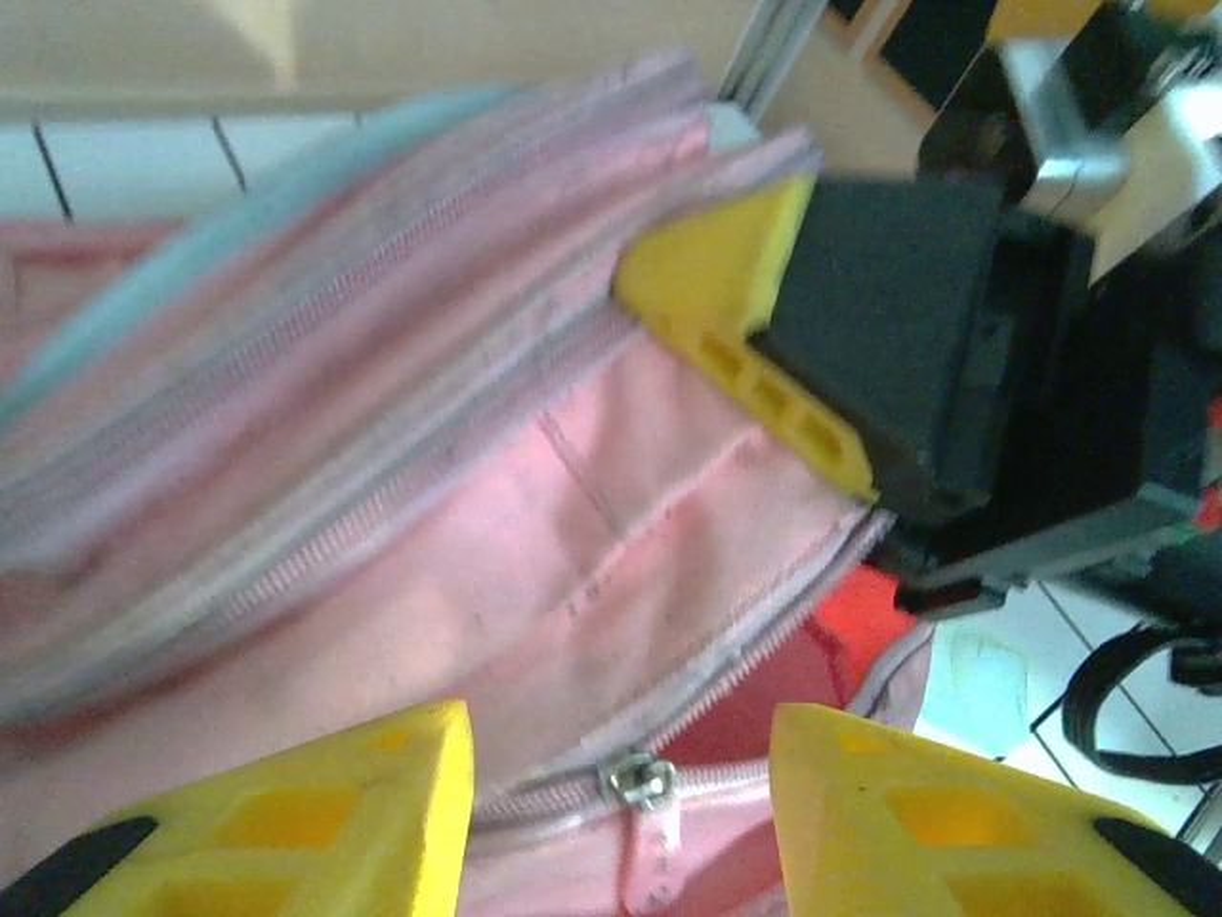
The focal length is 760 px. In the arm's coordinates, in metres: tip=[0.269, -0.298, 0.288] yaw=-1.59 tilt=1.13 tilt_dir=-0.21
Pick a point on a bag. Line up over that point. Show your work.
Bag: at (384, 459)
Where the gripper would land: (505, 818)
Offset right in the image ~ -0.034 m
Offset up in the image ~ 0.054 m
Image right, in the arm's axes = (cos(yaw), sin(yaw)) = (cos(-1.59), sin(-1.59)) = (-0.019, -1.000)
Image up, in the arm's axes = (-sin(yaw), cos(yaw)) = (1.000, -0.019)
Move = offset right * image right + offset up * image up = -0.034 * (-0.019, -1.000) + 0.054 * (1.000, -0.019) = (0.055, 0.033) m
Goal = tip + move = (0.269, -0.298) + (0.055, 0.033) = (0.324, -0.265) m
Distance to move = sqrt(0.055**2 + 0.033**2) = 0.064 m
Lined up already (within 0.02 m)? 0.064 >= 0.02, so no
